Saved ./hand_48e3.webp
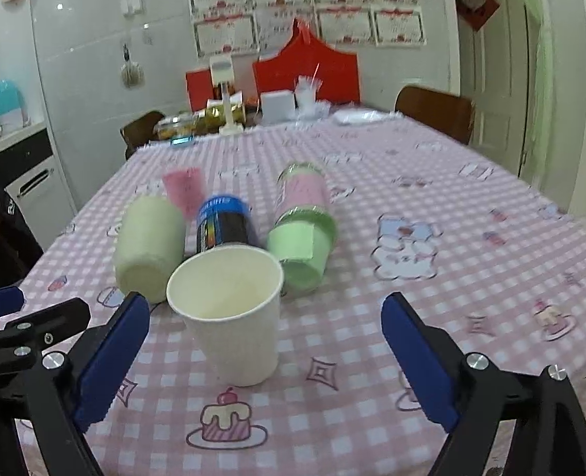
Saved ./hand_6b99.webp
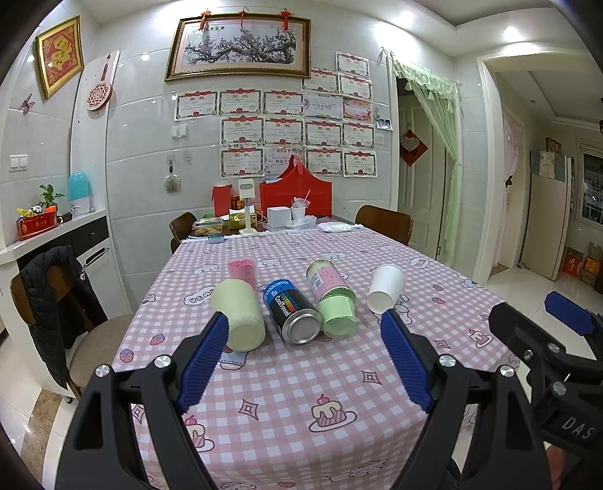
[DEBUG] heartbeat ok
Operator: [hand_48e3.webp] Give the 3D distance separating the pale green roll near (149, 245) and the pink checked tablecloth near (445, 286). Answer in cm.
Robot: around 28.7 centimetres
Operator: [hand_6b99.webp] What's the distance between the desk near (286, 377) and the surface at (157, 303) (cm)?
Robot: around 32.6 centimetres
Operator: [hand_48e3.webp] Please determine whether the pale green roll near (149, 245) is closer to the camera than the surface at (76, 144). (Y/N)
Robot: Y
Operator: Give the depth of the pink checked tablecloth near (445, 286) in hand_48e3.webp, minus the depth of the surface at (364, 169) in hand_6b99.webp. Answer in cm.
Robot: -129.8 centimetres
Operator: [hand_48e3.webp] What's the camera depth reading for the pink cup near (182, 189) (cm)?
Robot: around 41.7 centimetres
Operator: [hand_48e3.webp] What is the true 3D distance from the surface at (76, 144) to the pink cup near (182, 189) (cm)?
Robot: around 129.8 centimetres
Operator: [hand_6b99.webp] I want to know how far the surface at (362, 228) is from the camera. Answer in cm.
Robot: around 105.6 centimetres
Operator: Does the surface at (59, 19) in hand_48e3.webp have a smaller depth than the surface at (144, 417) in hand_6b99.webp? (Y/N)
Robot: N
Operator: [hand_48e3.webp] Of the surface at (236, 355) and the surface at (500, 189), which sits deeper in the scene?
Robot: the surface at (500, 189)
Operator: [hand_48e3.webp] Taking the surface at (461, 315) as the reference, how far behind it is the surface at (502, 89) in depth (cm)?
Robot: around 152.3 centimetres
